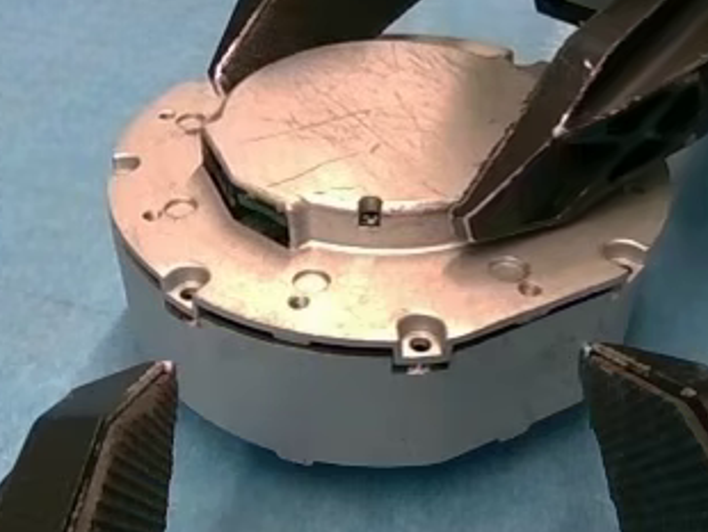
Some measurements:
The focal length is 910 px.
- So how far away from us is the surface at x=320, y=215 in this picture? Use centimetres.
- 13.1 centimetres.
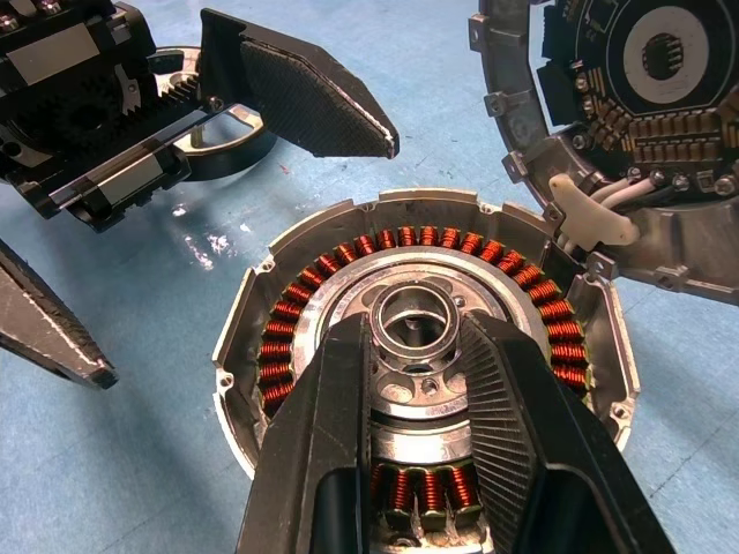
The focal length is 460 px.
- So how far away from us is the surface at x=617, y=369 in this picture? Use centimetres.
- 9.8 centimetres.
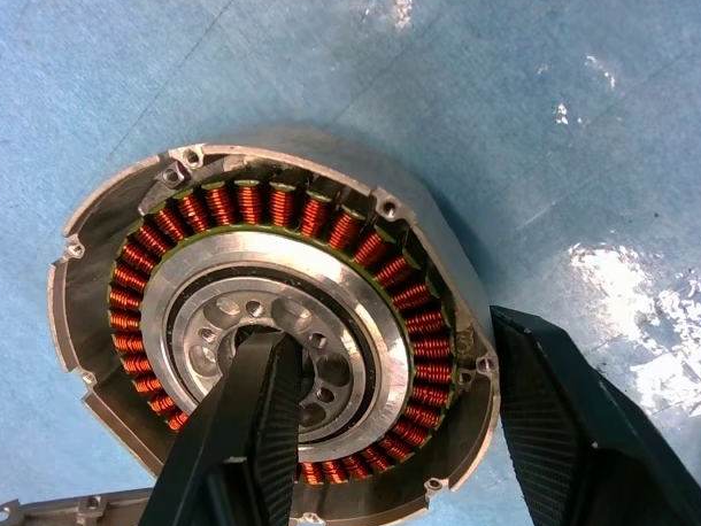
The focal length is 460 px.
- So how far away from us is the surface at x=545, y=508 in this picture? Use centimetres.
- 7.3 centimetres.
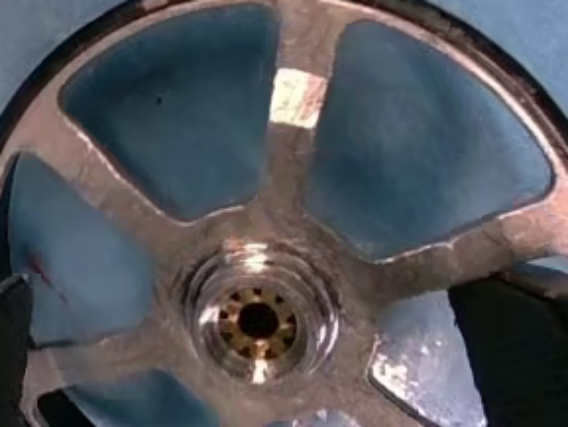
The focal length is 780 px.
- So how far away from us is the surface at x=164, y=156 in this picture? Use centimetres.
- 11.4 centimetres.
